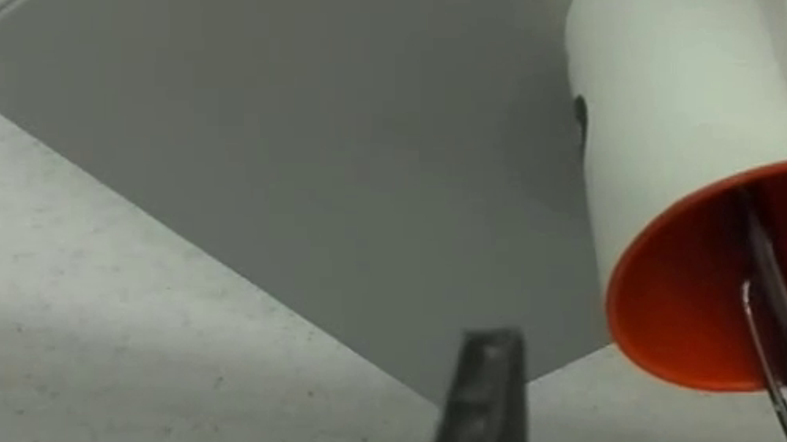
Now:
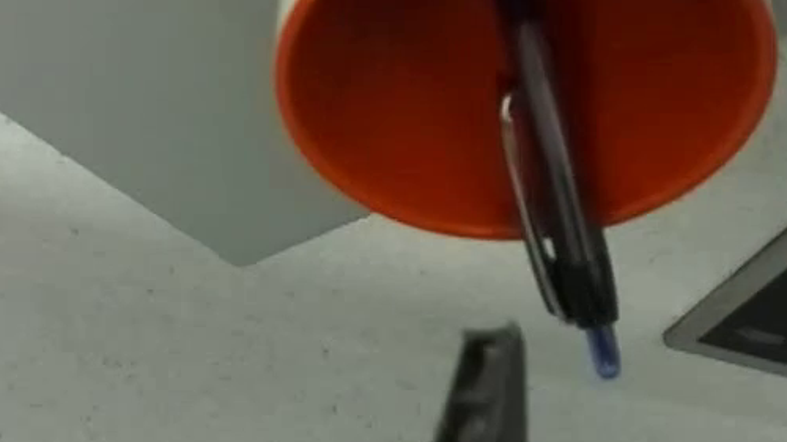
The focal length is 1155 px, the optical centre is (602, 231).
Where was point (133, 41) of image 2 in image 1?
[396, 244]
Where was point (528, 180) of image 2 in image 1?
[767, 348]
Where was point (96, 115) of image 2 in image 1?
[358, 302]
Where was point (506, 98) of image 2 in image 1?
[743, 285]
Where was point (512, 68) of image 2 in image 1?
[746, 263]
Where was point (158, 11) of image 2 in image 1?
[419, 220]
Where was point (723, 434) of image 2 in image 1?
out of view
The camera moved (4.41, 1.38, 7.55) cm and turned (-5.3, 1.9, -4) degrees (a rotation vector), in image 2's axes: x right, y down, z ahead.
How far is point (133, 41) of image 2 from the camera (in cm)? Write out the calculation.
Same point in image 1: (396, 244)
Lens distortion: small
Without the rotation = (396, 244) rotated by (5.3, -1.9, 4) degrees = (359, 121)
Shift in x = 359 - 133 = 226 px
Pixels from centre = 359 - 602 = -243 px
Depth = (focal length * move right - pixels from centre * move ahead) / shift = (1155 * 4.41 - (-243) * 7.55) / 226 = (5093.55 - (-1834.65)) / 226 = 6928.2 / 226 = 30.7 cm
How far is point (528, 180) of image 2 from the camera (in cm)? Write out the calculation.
Same point in image 1: (767, 348)
Lens distortion: small
Without the rotation = (767, 348) rotated by (5.3, -1.9, 4) degrees = (723, 250)
Shift in x = 723 - 528 = 195 px
Pixels from centre = 723 - 602 = 121 px
Depth = (focal length * move right - pixels from centre * move ahead) / shift = (1155 * 4.41 - 121 * 7.55) / 195 = (5093.55 - 913.55) / 195 = 4180 / 195 = 21.4 cm
